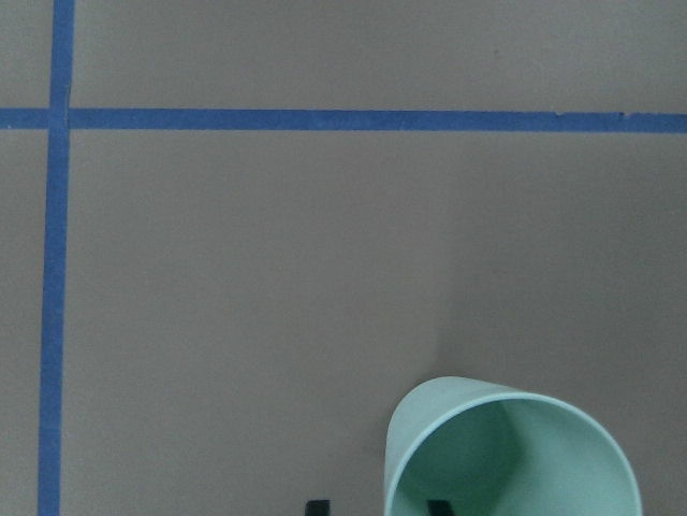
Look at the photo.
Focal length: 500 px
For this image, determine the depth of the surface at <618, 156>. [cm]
~23.4 centimetres
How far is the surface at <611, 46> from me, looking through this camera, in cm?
~23.7 centimetres
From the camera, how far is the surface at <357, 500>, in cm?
~22.4 centimetres
